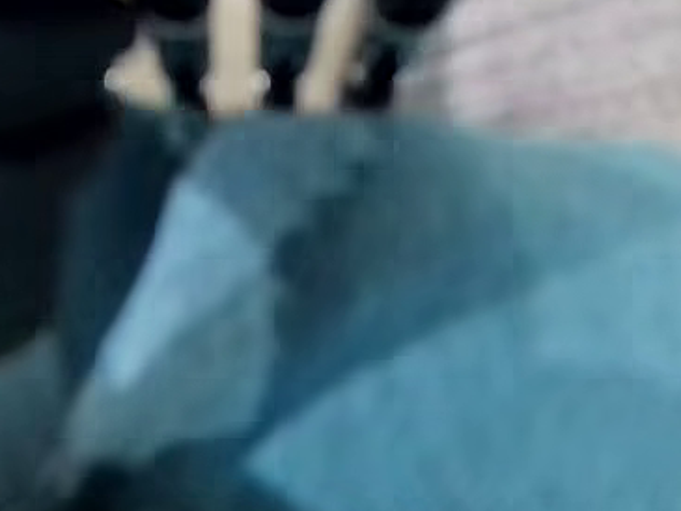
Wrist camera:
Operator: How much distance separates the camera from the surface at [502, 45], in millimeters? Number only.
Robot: 385
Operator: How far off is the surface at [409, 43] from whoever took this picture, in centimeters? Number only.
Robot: 10.6
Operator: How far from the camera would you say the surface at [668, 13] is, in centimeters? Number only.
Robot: 33.7
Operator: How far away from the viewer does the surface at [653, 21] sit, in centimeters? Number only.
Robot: 34.0
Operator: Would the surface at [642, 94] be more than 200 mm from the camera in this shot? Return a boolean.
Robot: True
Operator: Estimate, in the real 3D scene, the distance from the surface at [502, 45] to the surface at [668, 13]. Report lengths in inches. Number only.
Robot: 3.3
